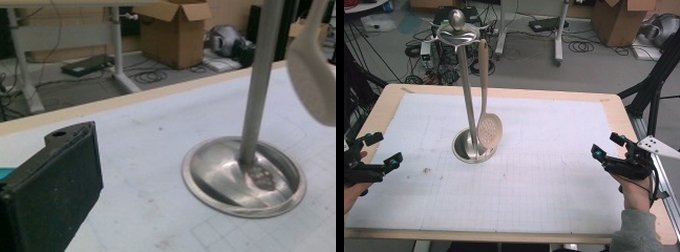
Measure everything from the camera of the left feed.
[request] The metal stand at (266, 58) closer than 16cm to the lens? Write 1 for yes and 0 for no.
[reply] 0
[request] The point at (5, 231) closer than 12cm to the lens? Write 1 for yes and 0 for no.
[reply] 1
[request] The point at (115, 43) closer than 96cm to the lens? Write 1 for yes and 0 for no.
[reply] 0
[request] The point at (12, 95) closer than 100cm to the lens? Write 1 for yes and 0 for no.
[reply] 0
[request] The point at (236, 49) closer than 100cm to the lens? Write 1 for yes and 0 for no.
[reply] 0
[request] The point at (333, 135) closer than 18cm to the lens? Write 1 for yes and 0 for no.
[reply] 0
